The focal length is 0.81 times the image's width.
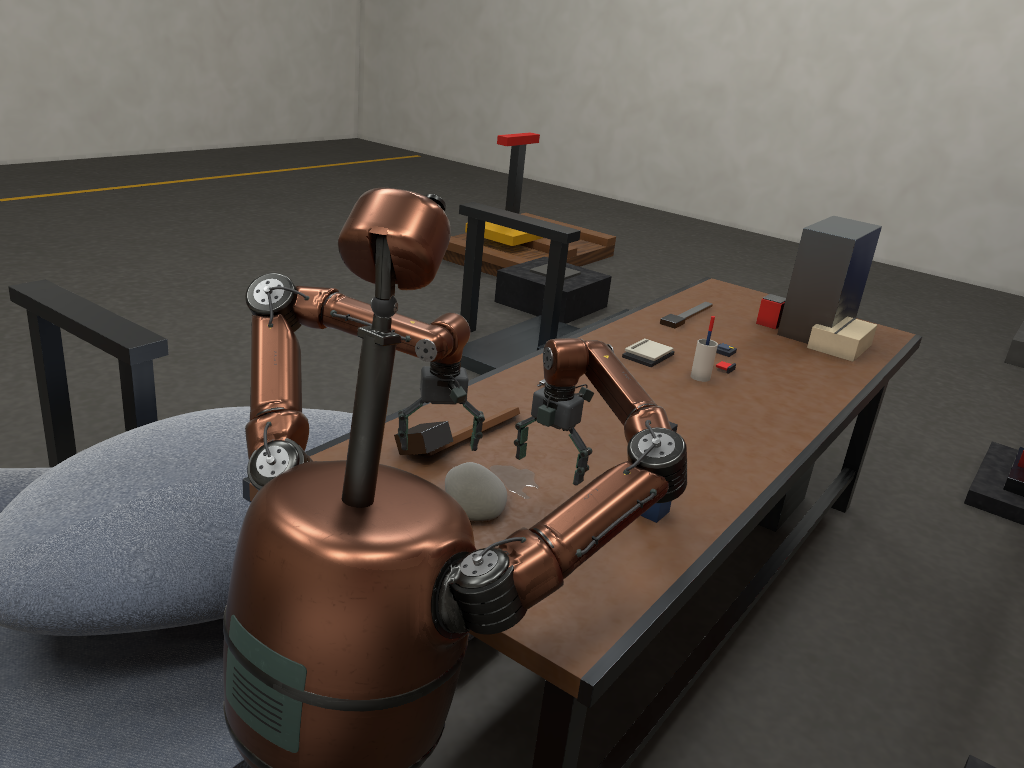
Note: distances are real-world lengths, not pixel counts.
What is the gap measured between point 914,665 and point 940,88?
6.460m

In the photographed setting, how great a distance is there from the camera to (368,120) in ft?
38.997

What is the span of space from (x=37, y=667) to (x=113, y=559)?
43.2 centimetres

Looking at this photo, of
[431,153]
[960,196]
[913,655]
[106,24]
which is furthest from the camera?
[431,153]

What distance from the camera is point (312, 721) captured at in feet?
4.154

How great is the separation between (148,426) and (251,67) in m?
8.882

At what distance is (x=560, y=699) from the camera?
1670 millimetres

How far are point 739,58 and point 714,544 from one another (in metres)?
7.840

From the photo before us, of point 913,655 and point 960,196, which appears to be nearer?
point 913,655

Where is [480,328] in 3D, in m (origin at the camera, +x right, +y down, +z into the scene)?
(-0.209, -0.368, 5.546)

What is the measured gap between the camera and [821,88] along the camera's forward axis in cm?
822.6

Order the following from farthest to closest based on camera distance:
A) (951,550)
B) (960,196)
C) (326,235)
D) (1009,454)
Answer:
(960,196) > (326,235) > (1009,454) > (951,550)

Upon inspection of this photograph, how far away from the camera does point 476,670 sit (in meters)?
2.708

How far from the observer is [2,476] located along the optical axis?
2750 millimetres

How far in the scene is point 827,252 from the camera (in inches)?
125.09

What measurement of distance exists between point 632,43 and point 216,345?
21.011ft

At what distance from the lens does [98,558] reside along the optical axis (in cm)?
212.2

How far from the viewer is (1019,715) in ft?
9.081

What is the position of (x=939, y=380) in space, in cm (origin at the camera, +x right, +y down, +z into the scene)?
(281.6, -2.3, 551.6)

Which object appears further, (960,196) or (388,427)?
(960,196)

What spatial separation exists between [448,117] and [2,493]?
9.246 meters

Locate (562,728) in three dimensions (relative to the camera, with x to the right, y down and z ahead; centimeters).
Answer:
(10.2, 69.6, 169.1)

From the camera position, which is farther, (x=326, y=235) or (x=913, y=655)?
(x=326, y=235)
